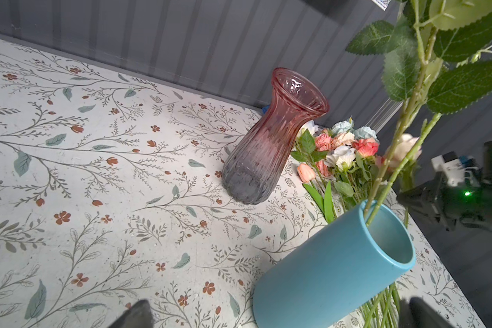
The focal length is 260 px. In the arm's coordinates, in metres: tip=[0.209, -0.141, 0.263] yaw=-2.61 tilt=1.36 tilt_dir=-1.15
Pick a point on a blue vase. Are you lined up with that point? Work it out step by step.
Blue vase: at (351, 259)
Spot straight below the gripper: below the picture
Error right in the picture ~ 0.118 m
Error up in the picture ~ 0.091 m
Picture right, in the arm's axes = (cos(yaw), sin(yaw)) = (cos(-2.61), sin(-2.61)) = (-0.862, -0.507)
Picture up, in the arm's axes = (-sin(yaw), cos(yaw)) = (0.507, -0.862)
Move = error right * picture right + error up * picture up = 0.118 * (-0.862, -0.507) + 0.091 * (0.507, -0.862) = (-0.056, -0.138) m
New position = tip + move = (0.209, -0.141) + (-0.056, -0.138) = (0.153, -0.279) m
Length of the move = sqrt((-0.056)**2 + (-0.138)**2) = 0.149 m
Lined up (within 0.02 m)? 0.149 >= 0.02, so no
